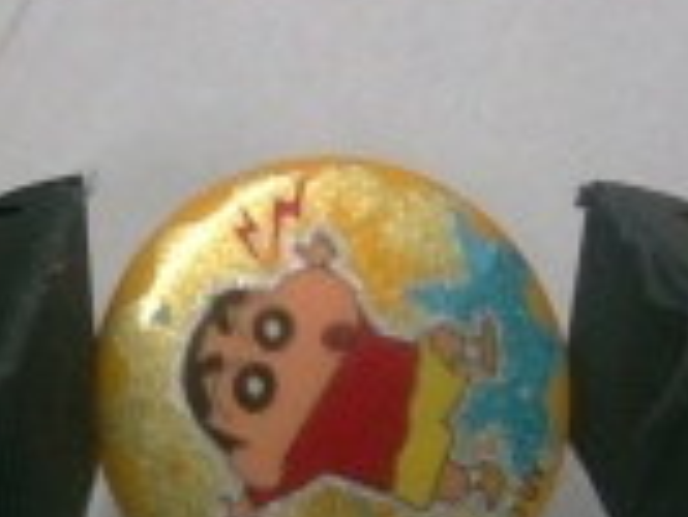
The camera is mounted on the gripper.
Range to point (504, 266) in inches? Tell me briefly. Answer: The depth is 3.8 in.
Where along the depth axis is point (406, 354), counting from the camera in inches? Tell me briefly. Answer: Approximately 3.7 in.
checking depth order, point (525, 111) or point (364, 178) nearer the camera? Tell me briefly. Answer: The closer one is point (364, 178).
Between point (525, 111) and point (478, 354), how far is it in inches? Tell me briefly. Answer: I'd say 2.3 in.
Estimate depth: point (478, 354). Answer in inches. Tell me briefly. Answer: 3.7 in.
